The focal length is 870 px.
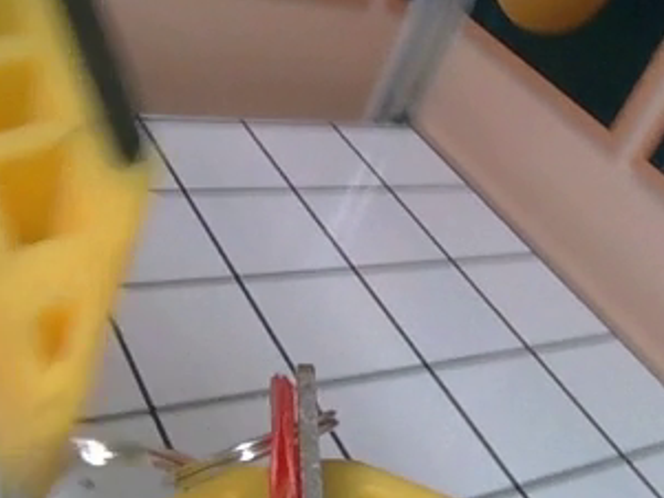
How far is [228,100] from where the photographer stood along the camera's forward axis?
2.765ft

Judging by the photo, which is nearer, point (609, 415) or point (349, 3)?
point (609, 415)

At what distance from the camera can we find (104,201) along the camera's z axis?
3.89 inches

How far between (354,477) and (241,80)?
2.555ft

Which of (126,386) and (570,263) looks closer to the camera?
(126,386)

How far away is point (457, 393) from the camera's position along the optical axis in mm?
585

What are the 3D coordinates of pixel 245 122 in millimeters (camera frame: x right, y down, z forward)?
(-78, -115, 780)

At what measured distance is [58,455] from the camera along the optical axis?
9.0cm

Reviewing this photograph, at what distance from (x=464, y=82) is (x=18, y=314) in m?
0.837

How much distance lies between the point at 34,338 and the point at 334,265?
22.17 inches

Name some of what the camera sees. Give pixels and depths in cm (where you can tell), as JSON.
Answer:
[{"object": "red-headed key", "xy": [287, 488], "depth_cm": 7.6}, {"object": "thin wire ring", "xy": [153, 459]}]

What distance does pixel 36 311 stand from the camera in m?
0.090

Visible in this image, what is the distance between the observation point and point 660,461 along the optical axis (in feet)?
1.984

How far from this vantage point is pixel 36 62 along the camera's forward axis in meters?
0.098

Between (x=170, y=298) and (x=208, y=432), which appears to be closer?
(x=208, y=432)

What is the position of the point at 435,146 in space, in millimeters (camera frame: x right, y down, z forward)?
(104, -104, 887)

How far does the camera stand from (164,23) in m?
0.754

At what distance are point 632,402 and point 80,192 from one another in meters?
0.612
